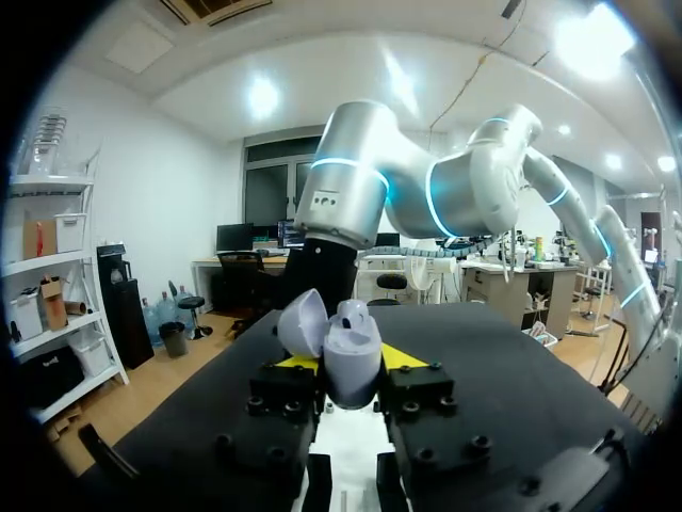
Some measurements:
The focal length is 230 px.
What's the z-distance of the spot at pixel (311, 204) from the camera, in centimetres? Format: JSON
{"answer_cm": 22.2}

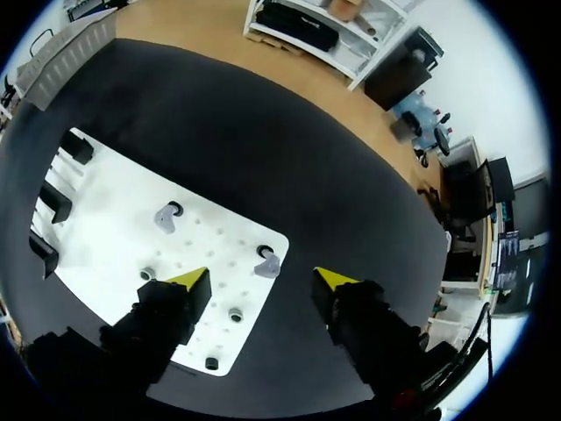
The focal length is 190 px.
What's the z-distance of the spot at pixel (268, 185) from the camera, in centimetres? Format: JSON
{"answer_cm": 17.3}

